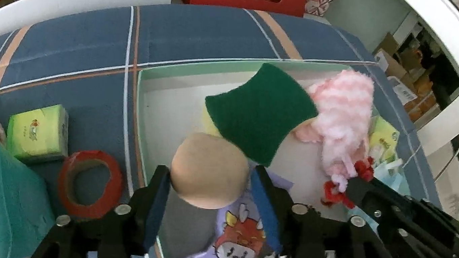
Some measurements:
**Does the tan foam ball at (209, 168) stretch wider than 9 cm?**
no

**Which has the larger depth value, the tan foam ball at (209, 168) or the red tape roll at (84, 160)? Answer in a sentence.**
Out of the tan foam ball at (209, 168) and the red tape roll at (84, 160), the one further from the camera is the red tape roll.

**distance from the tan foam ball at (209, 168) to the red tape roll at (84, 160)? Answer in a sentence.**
From the tan foam ball at (209, 168) to the red tape roll at (84, 160) it is 104 mm.

